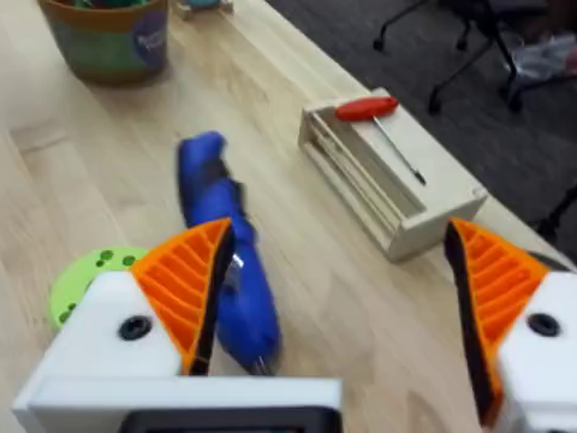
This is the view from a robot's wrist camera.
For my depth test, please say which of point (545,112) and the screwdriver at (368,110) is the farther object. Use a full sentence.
Of the pair point (545,112) and the screwdriver at (368,110), the one farther out is point (545,112).
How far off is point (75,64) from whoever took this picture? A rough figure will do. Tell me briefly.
The picture puts point (75,64) at a depth of 527 mm.
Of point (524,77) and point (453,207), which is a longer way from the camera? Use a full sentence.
Between point (524,77) and point (453,207), the more distant from the lens is point (524,77).
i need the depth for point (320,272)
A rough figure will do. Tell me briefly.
Measured from the camera, point (320,272) is 406 mm away.
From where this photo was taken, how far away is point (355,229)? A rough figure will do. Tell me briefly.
Point (355,229) has a depth from the camera of 441 mm.
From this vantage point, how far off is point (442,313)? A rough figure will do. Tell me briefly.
Measured from the camera, point (442,313) is 389 mm away.
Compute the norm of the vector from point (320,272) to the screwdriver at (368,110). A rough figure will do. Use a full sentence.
The distance separating point (320,272) and the screwdriver at (368,110) is roughly 181 mm.
